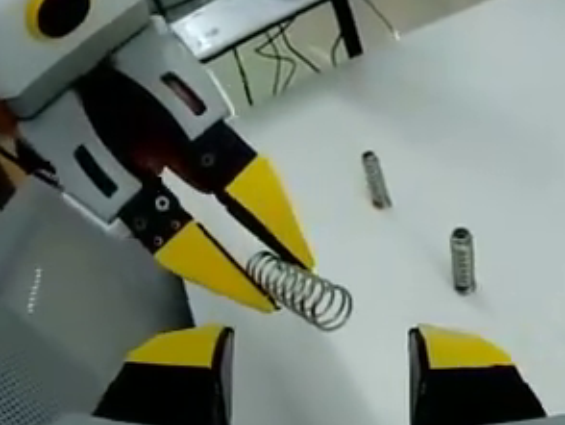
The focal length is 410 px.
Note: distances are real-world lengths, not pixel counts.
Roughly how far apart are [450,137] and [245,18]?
365 mm

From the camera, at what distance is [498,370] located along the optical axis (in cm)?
7.9

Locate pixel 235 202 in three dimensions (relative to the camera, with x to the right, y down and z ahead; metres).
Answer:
(-0.019, -0.004, 0.160)

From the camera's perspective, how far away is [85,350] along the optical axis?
279 millimetres

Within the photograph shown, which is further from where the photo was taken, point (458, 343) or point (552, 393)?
point (552, 393)

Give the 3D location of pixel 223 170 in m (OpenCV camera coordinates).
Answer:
(-0.023, -0.017, 0.160)

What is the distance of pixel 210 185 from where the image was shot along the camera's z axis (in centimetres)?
16.7

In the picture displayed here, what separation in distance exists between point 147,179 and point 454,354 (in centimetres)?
13.1

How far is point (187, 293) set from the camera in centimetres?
38.0

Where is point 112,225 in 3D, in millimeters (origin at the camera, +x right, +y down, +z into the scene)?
(-68, 7, 153)

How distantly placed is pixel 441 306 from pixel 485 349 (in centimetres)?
19.7

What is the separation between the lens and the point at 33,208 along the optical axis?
0.313 m

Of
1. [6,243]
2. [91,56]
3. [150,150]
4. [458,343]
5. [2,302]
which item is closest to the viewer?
[458,343]

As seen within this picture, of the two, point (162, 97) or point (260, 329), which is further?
point (260, 329)

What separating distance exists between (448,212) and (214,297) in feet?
0.726

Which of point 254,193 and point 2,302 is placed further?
point 2,302

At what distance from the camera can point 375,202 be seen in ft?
1.243

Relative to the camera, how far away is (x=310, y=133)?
0.523m

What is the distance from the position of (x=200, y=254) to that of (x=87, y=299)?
0.718 feet

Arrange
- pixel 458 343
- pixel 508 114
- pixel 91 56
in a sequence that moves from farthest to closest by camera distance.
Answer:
pixel 508 114, pixel 91 56, pixel 458 343

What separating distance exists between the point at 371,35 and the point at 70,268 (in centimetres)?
320.7

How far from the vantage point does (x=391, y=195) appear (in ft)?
1.248

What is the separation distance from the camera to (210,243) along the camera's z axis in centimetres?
15.3
